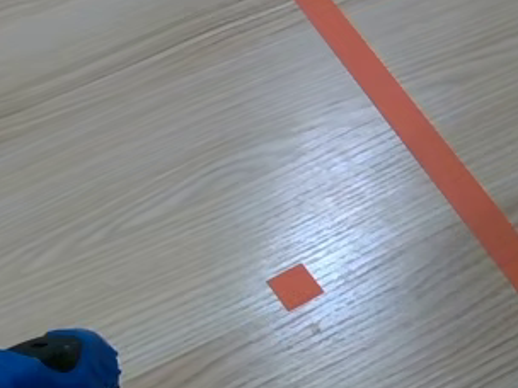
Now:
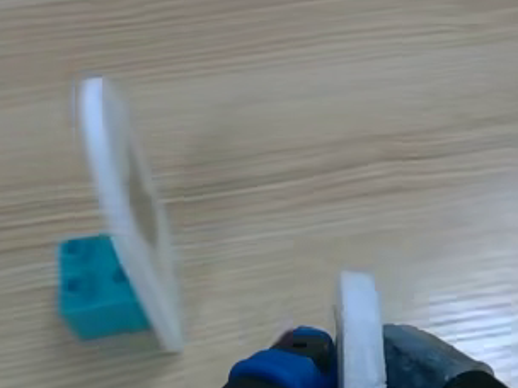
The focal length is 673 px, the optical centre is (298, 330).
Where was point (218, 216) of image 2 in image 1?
out of view
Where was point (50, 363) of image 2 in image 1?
out of view
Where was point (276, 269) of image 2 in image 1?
out of view
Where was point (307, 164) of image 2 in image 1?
out of view
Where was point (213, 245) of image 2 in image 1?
out of view
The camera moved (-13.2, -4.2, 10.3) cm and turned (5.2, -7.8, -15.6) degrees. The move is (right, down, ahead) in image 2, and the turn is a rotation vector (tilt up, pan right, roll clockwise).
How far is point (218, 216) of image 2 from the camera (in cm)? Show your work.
In image 1: out of view, so can't triangulate
Depth by eye ≈ 28.1 cm
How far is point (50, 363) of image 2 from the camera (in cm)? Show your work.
In image 1: out of view, so can't triangulate
Depth by eye ≈ 25.0 cm
